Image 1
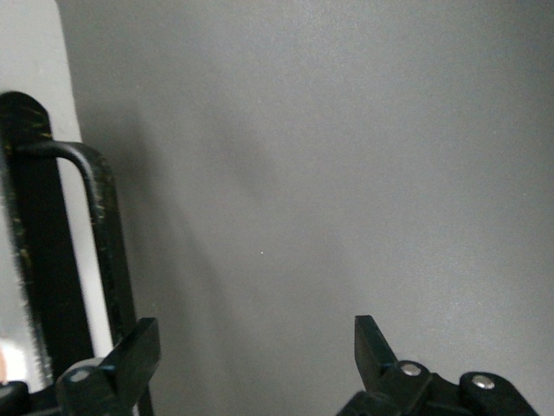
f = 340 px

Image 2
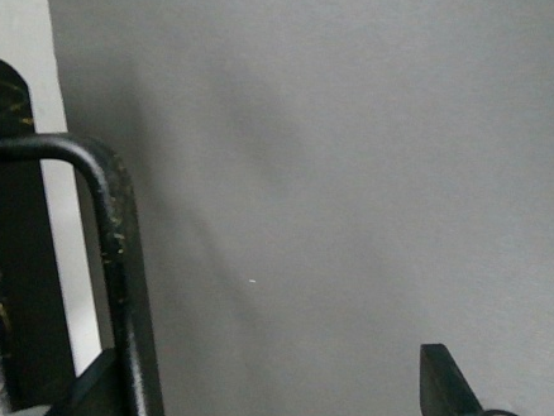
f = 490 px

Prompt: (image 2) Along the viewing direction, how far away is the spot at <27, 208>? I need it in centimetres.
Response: approx. 15 cm

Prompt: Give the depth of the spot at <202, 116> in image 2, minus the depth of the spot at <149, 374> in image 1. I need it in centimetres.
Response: 14 cm

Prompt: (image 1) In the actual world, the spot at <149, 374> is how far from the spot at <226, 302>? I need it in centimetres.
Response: approx. 17 cm

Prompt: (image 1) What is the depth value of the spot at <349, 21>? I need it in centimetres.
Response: approx. 26 cm

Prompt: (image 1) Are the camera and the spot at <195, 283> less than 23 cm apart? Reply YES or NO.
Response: NO

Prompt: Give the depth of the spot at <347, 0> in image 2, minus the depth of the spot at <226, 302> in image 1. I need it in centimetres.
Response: -5 cm

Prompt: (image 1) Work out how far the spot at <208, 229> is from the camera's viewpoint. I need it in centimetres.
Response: approx. 30 cm

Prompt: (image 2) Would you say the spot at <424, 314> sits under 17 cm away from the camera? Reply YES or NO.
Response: NO

